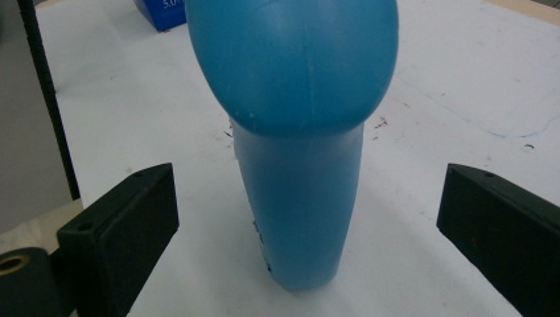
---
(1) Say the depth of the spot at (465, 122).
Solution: About 24.5 centimeters
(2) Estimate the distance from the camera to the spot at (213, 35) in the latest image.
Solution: About 6.0 centimeters
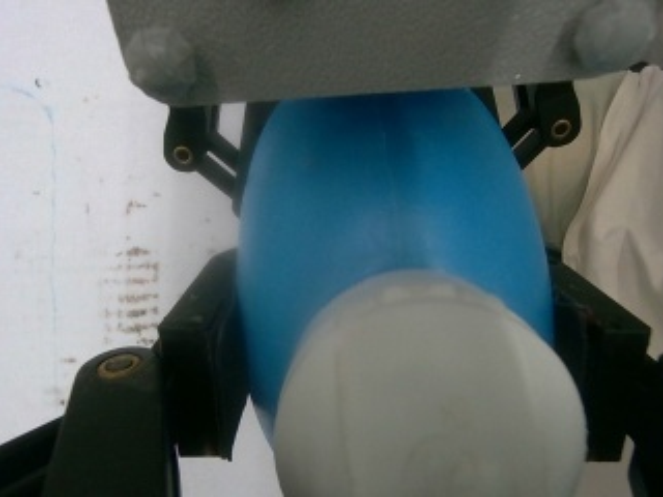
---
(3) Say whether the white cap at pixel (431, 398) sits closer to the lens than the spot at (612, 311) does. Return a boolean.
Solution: True
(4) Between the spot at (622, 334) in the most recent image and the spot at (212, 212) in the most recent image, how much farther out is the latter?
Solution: About 25.8 centimeters
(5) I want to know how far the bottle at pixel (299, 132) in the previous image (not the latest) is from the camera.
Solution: About 6.0 centimeters
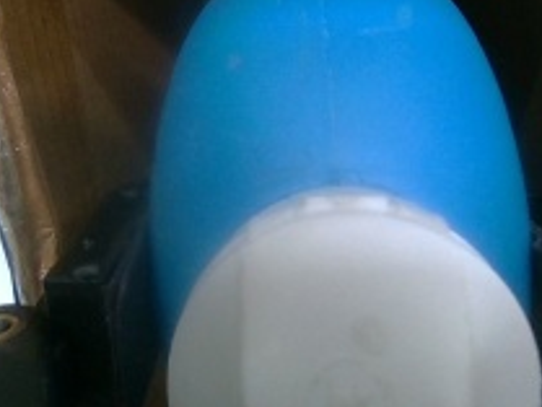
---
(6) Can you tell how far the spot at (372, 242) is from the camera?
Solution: About 5.9 centimeters
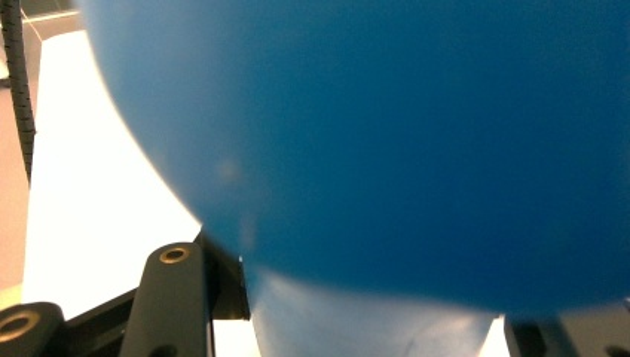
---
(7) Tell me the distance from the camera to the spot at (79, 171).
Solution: About 24.1 centimeters
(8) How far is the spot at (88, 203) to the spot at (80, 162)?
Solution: About 5.2 centimeters
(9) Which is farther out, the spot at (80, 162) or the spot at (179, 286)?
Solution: The spot at (80, 162)
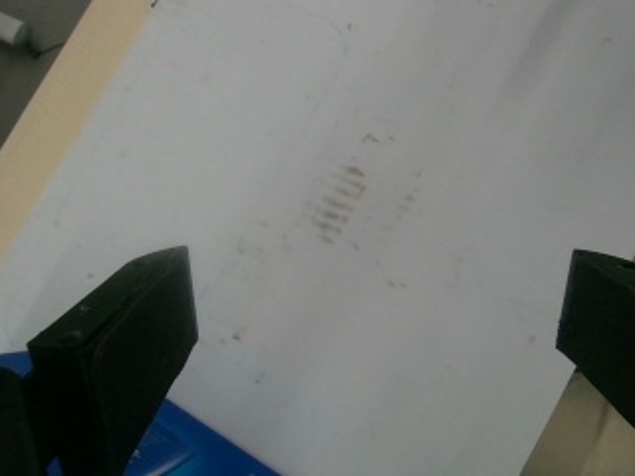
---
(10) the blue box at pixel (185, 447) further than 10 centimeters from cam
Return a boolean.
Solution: True
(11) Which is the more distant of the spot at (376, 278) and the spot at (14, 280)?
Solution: The spot at (14, 280)
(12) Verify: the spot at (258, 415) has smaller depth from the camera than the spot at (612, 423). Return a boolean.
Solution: True
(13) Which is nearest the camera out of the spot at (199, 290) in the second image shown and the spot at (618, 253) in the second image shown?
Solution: The spot at (199, 290) in the second image shown
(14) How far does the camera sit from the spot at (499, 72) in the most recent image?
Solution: About 37.8 centimeters
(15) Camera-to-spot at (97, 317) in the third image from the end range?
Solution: About 6.8 centimeters
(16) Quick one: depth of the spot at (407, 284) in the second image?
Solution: About 6.2 centimeters
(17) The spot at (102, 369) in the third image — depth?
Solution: About 7.1 centimeters
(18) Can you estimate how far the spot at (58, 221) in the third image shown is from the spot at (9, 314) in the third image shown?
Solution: About 1.3 centimeters
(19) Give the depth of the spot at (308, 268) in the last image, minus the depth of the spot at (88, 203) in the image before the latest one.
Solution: 16.7 centimeters
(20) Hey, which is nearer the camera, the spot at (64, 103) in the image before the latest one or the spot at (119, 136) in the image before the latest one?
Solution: The spot at (119, 136) in the image before the latest one
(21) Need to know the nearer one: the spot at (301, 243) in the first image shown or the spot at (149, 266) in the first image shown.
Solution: The spot at (149, 266) in the first image shown
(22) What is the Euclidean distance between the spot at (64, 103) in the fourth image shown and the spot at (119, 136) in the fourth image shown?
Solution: About 10.4 centimeters
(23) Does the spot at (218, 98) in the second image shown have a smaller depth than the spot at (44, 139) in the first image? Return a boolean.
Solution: True
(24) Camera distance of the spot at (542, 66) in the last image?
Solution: About 37.3 centimeters
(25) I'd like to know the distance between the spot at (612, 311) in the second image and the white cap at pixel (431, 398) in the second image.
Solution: About 4.5 centimeters
